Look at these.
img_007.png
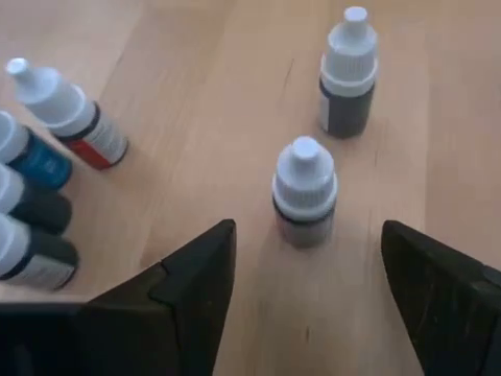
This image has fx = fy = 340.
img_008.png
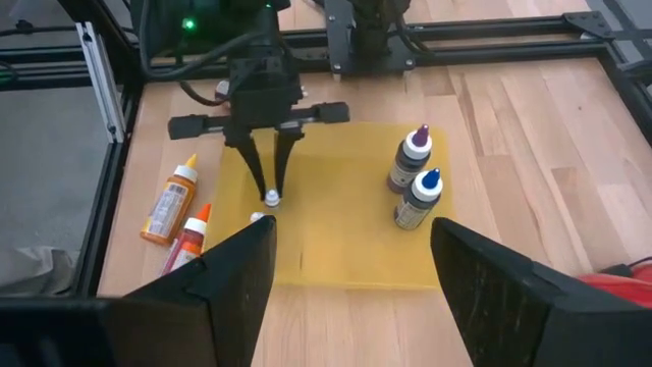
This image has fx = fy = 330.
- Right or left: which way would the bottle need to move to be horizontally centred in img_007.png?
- Right.
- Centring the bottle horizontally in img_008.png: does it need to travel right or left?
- Right.
